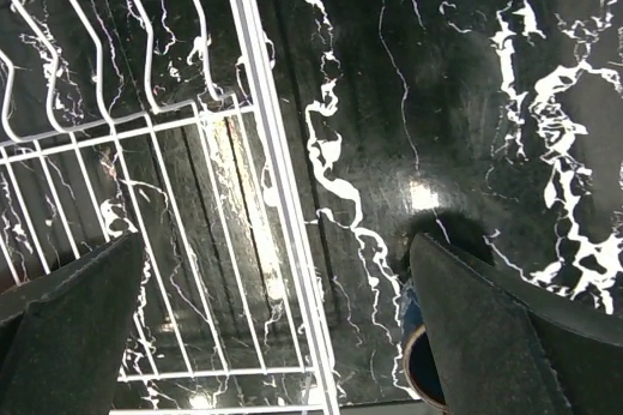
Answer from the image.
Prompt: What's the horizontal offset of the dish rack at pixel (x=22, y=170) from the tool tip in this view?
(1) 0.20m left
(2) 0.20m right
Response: (1)

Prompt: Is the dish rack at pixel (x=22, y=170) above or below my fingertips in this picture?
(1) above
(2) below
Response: (1)

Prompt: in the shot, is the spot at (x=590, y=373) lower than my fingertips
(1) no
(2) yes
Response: (2)

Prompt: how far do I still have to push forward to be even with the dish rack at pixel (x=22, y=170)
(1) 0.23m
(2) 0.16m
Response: (2)

